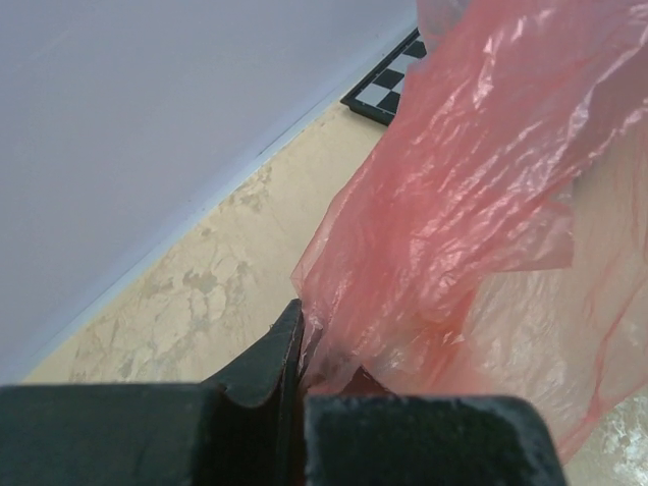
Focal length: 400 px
Need depth of the point at (39, 100) from the camera.
Answer:
38 cm
Need depth of the point at (115, 179) from the camera.
Answer:
47 cm
Need depth of the point at (22, 115) from the camera.
Answer:
37 cm
Need depth of the point at (282, 246) from the camera.
Answer:
48 cm
Need depth of the point at (215, 362) from the camera.
Answer:
42 cm
